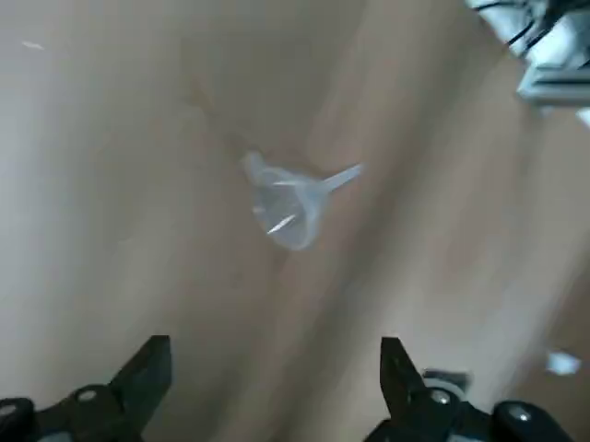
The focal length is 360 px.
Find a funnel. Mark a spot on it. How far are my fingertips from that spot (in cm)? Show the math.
Where the fingertips would meet: at (277, 342), depth ≈ 15.6 cm
Funnel: at (289, 200), depth ≈ 40.5 cm
Ahead = object depth - fingertip depth = 40.5 - 15.6 = 24.9 cm
Right of the fingertips ≈ 0.1 cm
Down from the fingertips ≈ -8.0 cm
Total distance = √(ahead² + right² + down²) = √(24.9² + 0.1² + (-8.0)²) = 26.2 cm
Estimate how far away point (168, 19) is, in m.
0.303
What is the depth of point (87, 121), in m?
0.303
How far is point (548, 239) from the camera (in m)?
0.646
